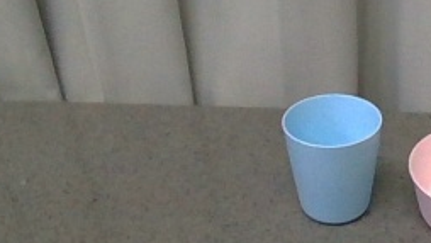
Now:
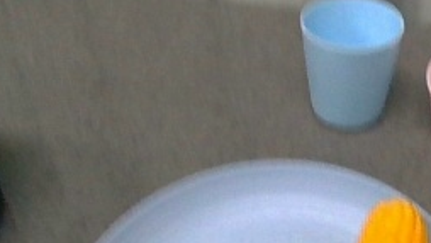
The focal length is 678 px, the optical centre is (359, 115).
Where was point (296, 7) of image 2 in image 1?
[278, 109]
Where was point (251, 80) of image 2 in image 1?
[240, 184]
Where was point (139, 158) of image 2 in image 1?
out of view
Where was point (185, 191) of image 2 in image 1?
out of view
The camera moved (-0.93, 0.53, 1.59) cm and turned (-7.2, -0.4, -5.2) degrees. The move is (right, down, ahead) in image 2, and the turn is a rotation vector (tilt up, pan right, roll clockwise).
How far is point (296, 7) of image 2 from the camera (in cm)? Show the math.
Same point in image 1: (278, 109)
Lens distortion: small
With the camera's turn undone = (278, 109) rotated by (7.2, 0.4, 5.2) degrees = (287, 16)
Shift in x = 287 - 296 = -9 px, too small to triangulate
Depth by eye ≈ 68.9 cm
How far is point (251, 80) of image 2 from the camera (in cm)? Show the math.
Same point in image 1: (240, 184)
Lens distortion: small
With the camera's turn undone = (240, 184) rotated by (7.2, 0.4, 5.2) degrees = (243, 88)
Shift in x = 243 - 251 = -8 px, too small to triangulate
Depth by eye ≈ 58.6 cm
